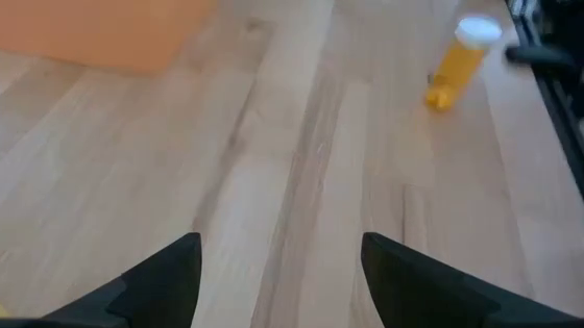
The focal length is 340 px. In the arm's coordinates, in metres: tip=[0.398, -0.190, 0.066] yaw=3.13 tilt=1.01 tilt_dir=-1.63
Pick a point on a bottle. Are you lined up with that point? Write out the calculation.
Bottle: at (478, 32)
Spot straight below the gripper: (263, 317)
Offset right in the image: about 0.137 m
Offset up in the image: about 0.162 m
Image right, in the arm's axes = (cos(yaw), sin(yaw)) = (cos(3.13), sin(3.13)) = (-1.000, 0.012)
Image up, in the arm's axes = (-sin(yaw), cos(yaw)) = (-0.012, -1.000)
Move = offset right * image right + offset up * image up = 0.137 * (-1.000, 0.012) + 0.162 * (-0.012, -1.000) = (-0.139, -0.160) m
Goal = tip + move = (0.398, -0.190) + (-0.139, -0.160) = (0.259, -0.350) m
Length of the move = sqrt((-0.139)^2 + (-0.160)^2) = 0.212 m
Lined up (within 0.02 m)? 0.212 >= 0.02, so no
